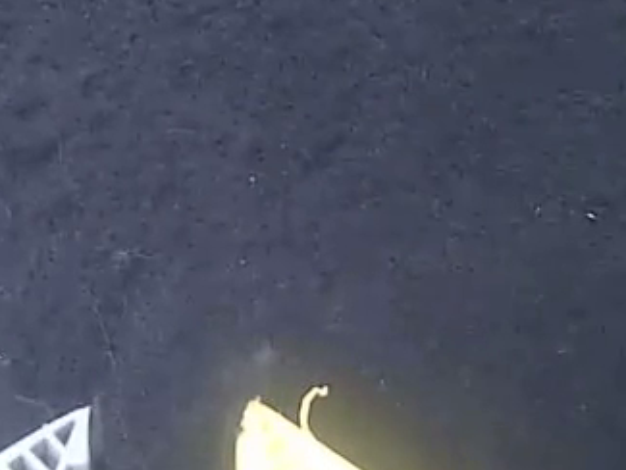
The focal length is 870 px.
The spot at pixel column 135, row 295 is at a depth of 17.3 centimetres.
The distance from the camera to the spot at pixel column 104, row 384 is 16.5 centimetres.
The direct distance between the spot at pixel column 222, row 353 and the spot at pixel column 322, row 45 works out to 7.7 centimetres.
